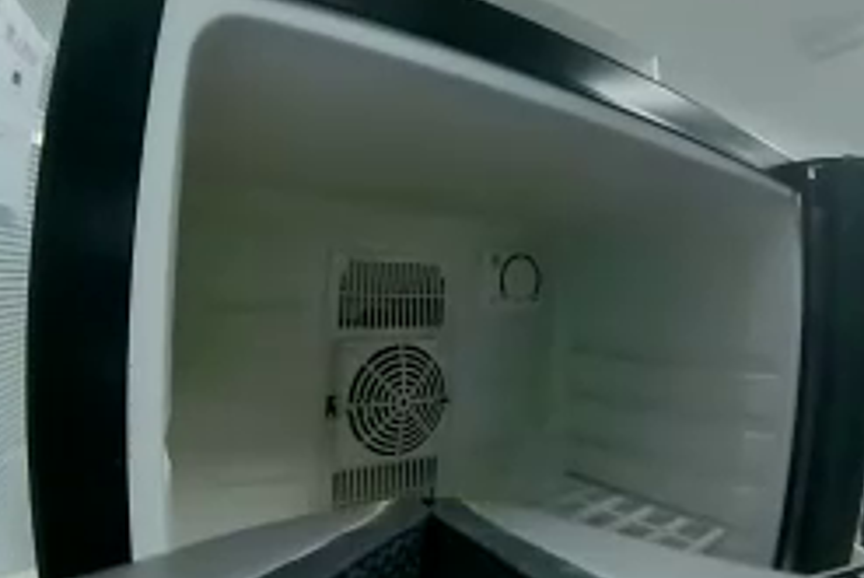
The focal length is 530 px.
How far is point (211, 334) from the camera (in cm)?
31.1
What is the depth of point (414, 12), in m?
0.150
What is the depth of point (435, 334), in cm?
39.9
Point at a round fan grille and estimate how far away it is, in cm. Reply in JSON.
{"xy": [390, 387], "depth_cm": 36.5}
